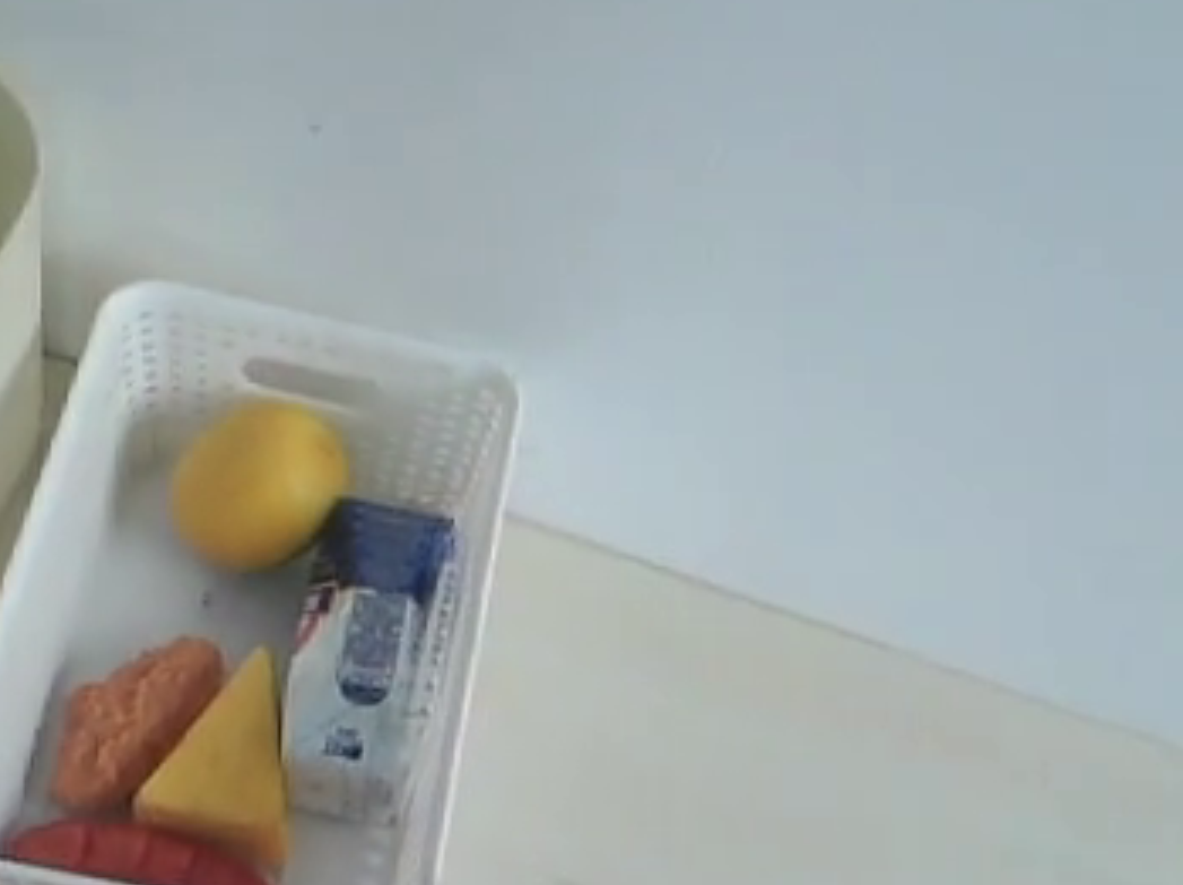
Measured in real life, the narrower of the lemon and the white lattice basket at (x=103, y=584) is the lemon.
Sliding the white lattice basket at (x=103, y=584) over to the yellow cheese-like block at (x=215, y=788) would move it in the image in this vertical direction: down.
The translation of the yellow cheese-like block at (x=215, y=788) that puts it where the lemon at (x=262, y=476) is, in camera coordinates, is 0 in to the right, 4 in up and 1 in forward.
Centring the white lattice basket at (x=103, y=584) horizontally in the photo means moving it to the right.
